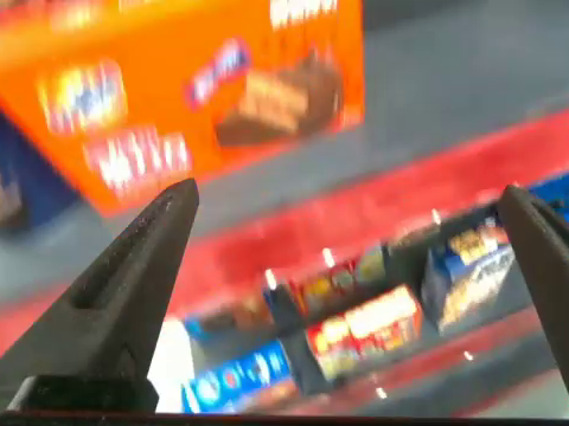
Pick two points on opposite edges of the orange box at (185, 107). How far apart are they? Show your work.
True size ≈ 18.9 cm
Edge pixels: (1, 107), (363, 107)
Size in pixels = 363 − 1 = 362 px
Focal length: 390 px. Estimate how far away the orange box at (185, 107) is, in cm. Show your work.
Depth = focal length × true size ÷ size in pixels = 390 × 18.9 ÷ 362 = 20.4 cm
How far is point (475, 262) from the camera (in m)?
0.457
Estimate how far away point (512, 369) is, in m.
0.539
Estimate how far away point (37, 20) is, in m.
0.178
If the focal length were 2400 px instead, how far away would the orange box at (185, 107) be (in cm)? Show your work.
Depth = focal length × true size ÷ size in pixels = 2400 × 18.9 ÷ 362 = 125.3 cm
